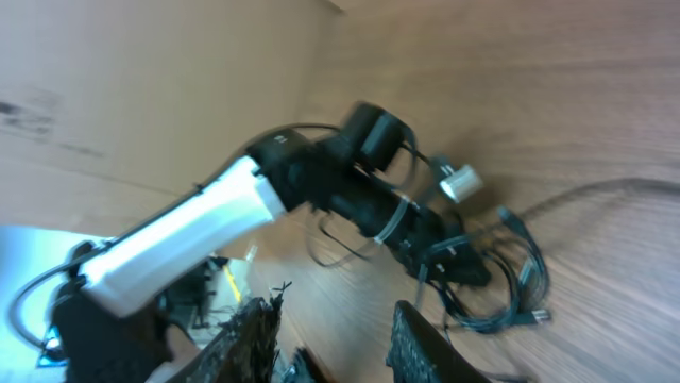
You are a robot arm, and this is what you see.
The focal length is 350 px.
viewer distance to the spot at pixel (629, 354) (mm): 295
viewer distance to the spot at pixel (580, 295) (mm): 335
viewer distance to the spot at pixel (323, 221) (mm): 758
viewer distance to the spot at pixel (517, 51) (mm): 465
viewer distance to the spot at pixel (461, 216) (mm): 470
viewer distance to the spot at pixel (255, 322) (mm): 75
